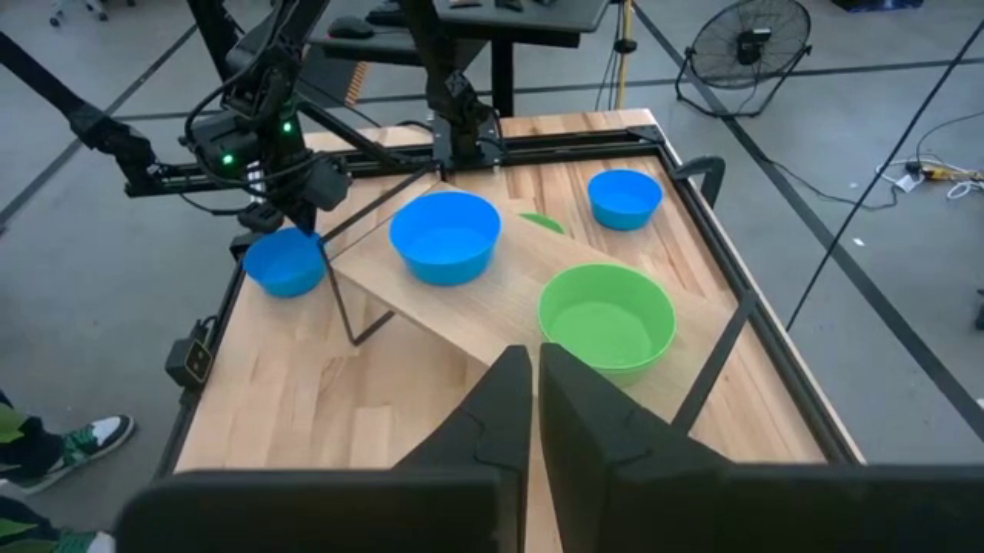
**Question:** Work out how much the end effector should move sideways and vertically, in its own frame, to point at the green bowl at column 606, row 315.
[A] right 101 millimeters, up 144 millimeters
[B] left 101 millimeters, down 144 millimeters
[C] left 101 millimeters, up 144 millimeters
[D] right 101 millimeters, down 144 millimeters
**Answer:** D

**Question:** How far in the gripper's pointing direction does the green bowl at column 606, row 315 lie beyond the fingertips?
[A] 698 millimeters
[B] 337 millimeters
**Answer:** B

